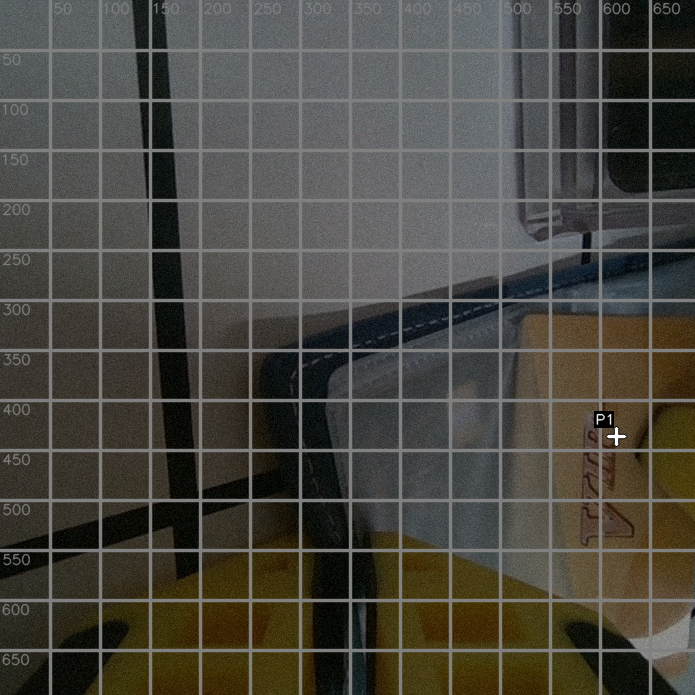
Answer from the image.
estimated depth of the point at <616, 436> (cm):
13.0
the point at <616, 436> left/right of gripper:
right
